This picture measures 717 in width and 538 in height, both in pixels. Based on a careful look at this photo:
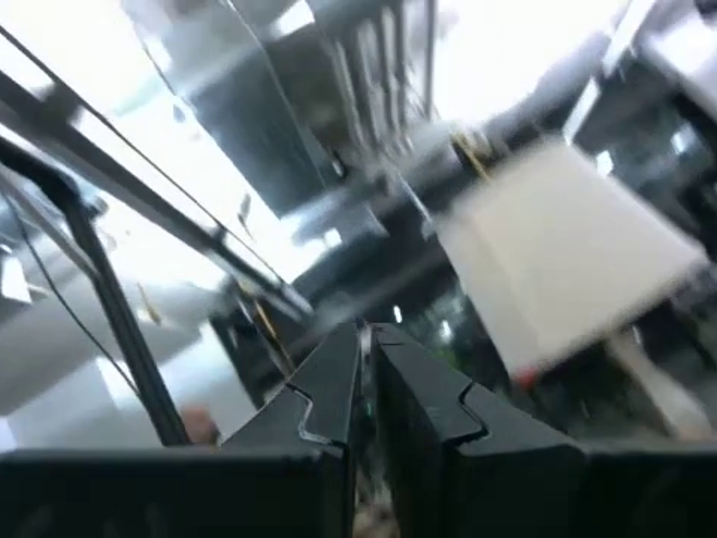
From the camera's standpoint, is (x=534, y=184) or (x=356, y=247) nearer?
(x=534, y=184)

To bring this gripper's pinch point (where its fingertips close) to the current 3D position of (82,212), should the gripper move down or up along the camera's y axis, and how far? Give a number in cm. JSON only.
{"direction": "up", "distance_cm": 13.7}

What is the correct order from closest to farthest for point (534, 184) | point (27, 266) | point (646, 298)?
point (646, 298)
point (534, 184)
point (27, 266)

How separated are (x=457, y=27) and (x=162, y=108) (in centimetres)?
193.2

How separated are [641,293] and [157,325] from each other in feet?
13.804

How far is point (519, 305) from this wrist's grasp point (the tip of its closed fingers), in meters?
0.476

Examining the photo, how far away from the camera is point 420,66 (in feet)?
10.386

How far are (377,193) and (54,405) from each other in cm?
325.3

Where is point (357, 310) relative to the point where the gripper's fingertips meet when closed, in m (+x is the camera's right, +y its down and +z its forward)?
(-0.018, 0.385, 4.698)

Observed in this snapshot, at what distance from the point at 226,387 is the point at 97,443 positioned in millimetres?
1126

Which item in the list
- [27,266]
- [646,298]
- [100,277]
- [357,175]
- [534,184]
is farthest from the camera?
[357,175]

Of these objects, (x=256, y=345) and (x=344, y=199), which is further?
(x=256, y=345)

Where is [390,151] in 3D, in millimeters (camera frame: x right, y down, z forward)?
(251, -940, 3902)

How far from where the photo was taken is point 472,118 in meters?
4.213

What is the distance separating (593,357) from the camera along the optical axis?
449.4 cm

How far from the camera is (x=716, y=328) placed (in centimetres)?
452.8

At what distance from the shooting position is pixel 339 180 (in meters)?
3.334

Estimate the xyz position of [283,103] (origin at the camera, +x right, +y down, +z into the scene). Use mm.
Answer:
(-385, -839, 2432)

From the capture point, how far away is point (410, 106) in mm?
3519

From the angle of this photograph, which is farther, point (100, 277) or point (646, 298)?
point (100, 277)

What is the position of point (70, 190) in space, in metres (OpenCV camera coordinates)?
(-0.627, -0.171, 1.009)

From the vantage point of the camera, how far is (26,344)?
3.194 metres

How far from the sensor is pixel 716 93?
4.323 meters

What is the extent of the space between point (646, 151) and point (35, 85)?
494.1 centimetres

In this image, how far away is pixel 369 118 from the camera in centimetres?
334.4

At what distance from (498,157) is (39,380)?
4.527m

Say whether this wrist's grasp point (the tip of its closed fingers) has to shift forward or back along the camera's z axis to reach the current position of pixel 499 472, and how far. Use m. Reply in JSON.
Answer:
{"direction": "back", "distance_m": 0.057}
